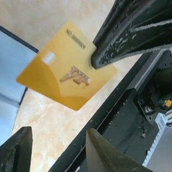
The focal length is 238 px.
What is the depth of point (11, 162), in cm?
9.1
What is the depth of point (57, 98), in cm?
18.9
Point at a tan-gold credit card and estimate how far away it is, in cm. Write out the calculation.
Location: (65, 73)
Endpoints: (44, 95), (94, 45)
Size in pixels = √((94 - 44)² + (95 - 45)²) = 71 px
True size ≈ 5.2 cm
Distance = focal length · true size / size in pixels = 238 · 5.2 / 71 = 17.4 cm
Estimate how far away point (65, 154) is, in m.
0.335
